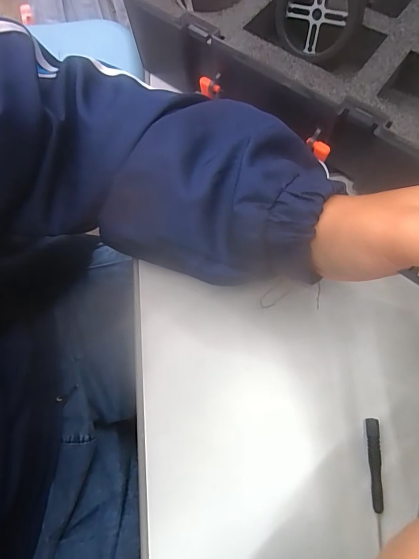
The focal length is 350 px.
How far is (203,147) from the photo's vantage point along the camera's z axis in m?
0.21

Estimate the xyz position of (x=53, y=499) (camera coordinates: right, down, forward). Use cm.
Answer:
(-13.8, 19.9, 35.6)

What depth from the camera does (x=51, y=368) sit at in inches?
14.80

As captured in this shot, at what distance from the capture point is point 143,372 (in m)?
0.26

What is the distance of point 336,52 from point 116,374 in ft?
1.25

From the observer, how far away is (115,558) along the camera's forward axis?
356mm

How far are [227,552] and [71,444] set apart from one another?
8.03 inches

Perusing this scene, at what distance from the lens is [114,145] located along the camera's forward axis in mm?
225

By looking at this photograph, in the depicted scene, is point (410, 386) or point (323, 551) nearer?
point (323, 551)

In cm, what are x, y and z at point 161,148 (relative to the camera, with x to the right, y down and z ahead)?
(-2.7, -8.0, 21.0)

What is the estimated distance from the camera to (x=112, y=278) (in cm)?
43.8

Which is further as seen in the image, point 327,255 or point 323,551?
point 323,551

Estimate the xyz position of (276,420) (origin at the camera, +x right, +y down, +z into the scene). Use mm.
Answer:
(47, 92, 241)

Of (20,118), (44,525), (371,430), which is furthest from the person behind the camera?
(44,525)

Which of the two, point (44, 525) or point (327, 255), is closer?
point (327, 255)

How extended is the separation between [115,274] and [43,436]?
178 millimetres

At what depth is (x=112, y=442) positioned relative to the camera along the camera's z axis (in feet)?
1.36

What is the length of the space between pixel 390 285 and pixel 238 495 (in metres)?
0.18

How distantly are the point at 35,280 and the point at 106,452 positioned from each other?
0.20 m

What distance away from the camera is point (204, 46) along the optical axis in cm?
25.6

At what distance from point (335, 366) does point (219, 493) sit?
0.11 meters

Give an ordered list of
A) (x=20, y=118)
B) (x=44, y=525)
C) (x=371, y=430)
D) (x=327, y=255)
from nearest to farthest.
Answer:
(x=327, y=255) < (x=20, y=118) < (x=371, y=430) < (x=44, y=525)

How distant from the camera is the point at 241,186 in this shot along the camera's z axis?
194 millimetres
